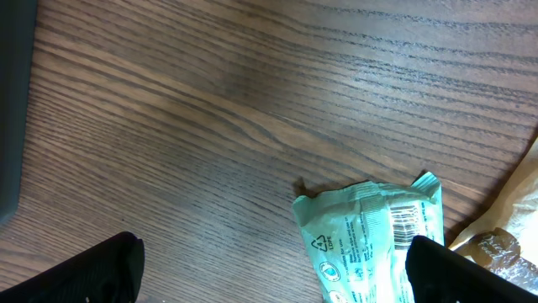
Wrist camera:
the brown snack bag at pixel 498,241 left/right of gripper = Right
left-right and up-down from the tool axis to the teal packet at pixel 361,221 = 50 millimeters right / 26 millimeters down
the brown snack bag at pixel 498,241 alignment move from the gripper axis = 121 millimeters right / 33 millimeters down
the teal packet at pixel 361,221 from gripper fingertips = 72 millimeters
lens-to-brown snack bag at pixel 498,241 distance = 142 millimeters
